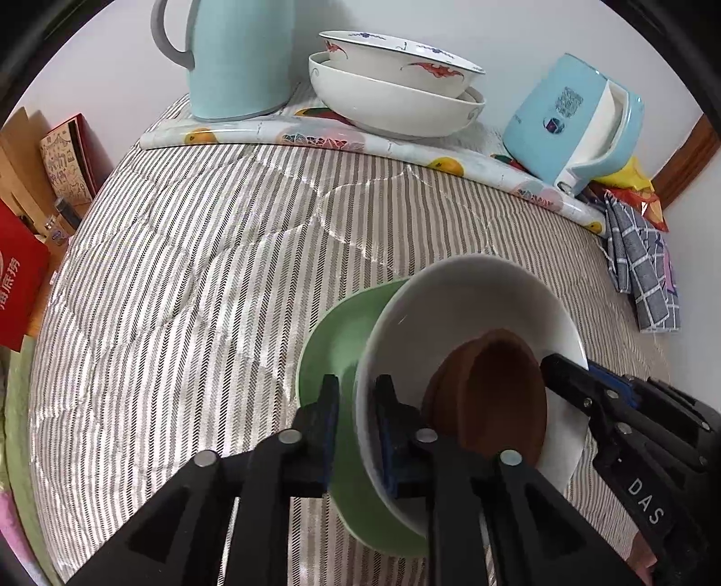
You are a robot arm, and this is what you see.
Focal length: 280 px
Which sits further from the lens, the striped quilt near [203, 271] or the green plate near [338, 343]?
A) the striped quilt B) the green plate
A
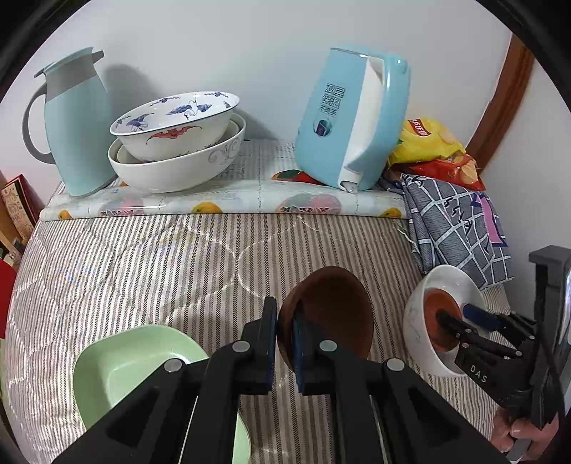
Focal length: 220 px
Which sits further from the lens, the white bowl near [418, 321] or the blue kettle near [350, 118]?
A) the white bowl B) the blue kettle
B
